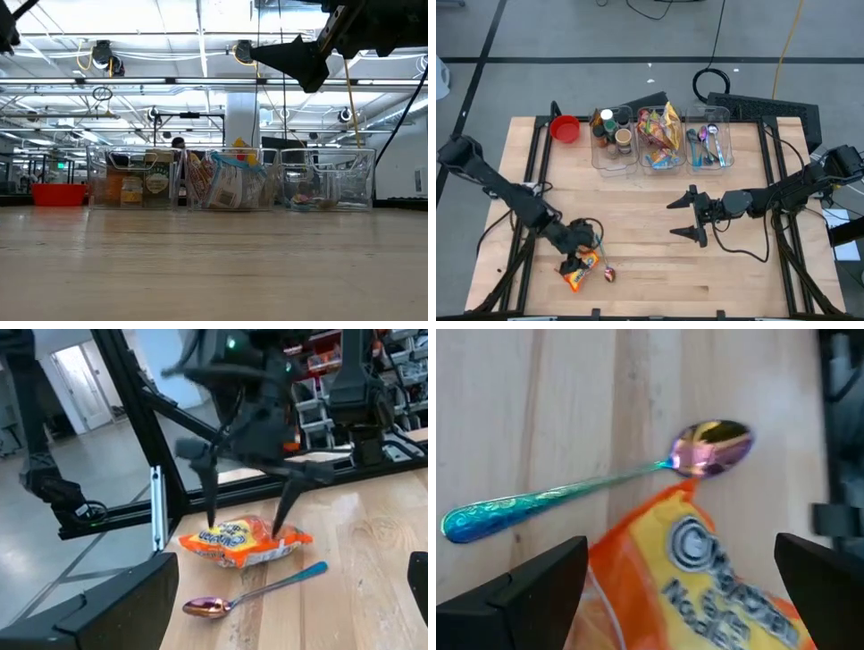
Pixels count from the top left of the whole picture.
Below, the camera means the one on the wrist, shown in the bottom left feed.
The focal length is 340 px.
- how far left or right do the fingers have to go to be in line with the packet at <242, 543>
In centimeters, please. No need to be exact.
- Left: 3 cm.
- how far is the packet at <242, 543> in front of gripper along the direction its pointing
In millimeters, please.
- Around 264 mm.
